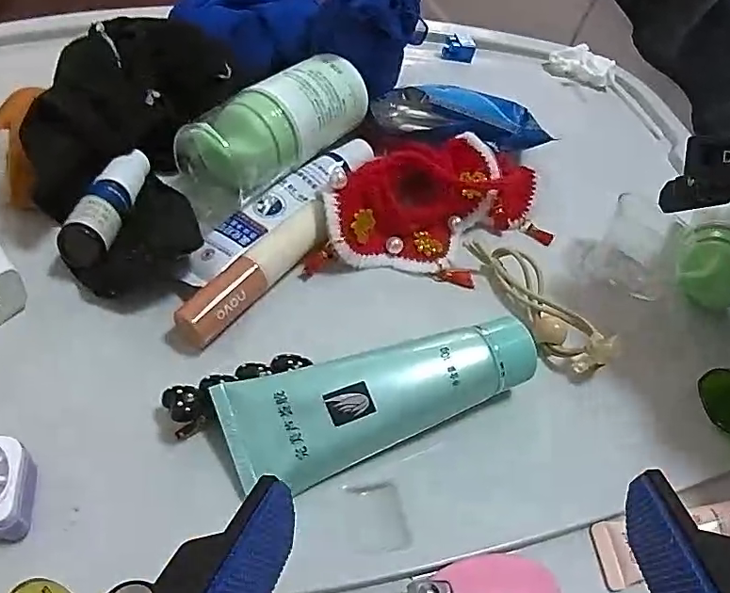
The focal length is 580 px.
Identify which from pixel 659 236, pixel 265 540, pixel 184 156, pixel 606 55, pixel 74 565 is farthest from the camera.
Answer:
pixel 606 55

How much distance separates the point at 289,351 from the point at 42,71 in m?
0.259

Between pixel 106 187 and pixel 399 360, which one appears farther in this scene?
pixel 106 187

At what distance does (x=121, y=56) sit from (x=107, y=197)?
0.073m

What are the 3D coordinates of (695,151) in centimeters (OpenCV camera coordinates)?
(14.3, -6.8, 22.2)

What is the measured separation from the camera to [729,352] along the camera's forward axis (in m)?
0.269

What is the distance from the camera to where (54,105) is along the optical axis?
211mm

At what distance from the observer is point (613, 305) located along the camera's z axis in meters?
0.275

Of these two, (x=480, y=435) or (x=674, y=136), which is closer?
(x=480, y=435)

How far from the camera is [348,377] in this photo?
0.192 metres

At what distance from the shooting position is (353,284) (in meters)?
0.250

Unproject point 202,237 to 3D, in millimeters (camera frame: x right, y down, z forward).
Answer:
(-68, -25, 235)

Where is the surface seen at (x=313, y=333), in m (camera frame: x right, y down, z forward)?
(-0.021, 0.014, 0.230)

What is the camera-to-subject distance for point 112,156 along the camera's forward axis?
24.2 cm

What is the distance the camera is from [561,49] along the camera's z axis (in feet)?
1.449

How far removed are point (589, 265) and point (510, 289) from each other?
5.8cm

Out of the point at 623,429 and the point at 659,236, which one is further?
the point at 659,236

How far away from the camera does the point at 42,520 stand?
161mm

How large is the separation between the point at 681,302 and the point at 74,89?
0.325m

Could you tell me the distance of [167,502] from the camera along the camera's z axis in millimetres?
176

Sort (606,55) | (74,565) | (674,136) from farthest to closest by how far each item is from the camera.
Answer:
(606,55)
(674,136)
(74,565)

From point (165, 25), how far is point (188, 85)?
0.038m

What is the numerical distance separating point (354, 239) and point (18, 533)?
0.578 ft
